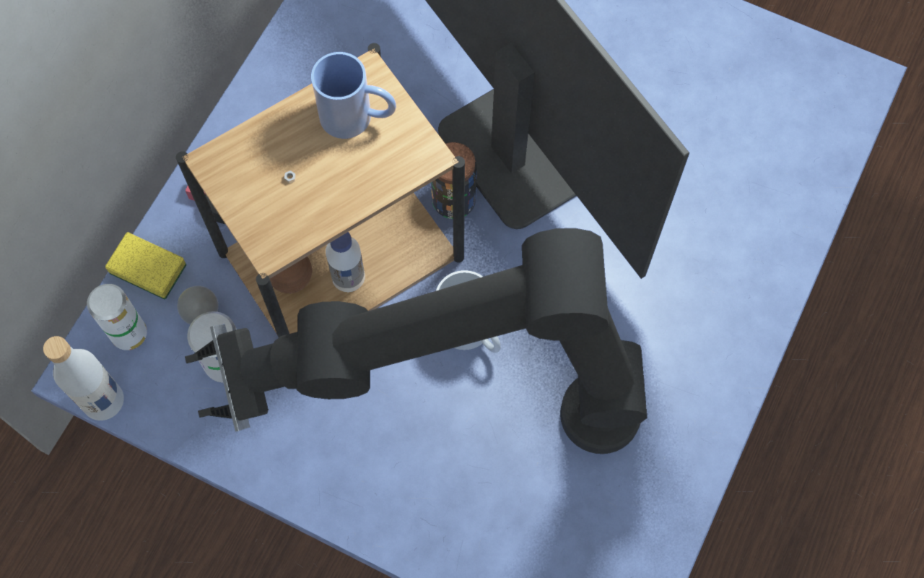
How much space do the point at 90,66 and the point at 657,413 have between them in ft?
3.411

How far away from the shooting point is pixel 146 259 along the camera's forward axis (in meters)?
1.886

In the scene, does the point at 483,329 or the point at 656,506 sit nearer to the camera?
the point at 483,329

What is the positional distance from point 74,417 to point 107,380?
887mm

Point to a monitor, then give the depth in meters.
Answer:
(564,120), 1.715 meters

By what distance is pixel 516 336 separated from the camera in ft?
6.140

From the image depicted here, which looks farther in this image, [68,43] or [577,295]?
[68,43]

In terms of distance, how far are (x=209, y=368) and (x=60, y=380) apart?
0.202 metres

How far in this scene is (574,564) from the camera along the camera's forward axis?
1752 millimetres

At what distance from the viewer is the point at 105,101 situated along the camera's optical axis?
2.142 meters

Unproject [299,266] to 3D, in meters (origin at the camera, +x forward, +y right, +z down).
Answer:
(1.834, -0.230, -0.032)

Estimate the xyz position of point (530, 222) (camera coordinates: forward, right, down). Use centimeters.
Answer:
(193.0, 10.3, -9.9)

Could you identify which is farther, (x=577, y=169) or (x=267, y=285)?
(x=577, y=169)

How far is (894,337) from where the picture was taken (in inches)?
103.94

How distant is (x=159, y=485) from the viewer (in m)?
2.526

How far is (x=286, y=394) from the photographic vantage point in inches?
72.38

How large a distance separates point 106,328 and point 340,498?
0.398 m

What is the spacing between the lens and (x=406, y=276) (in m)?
1.894
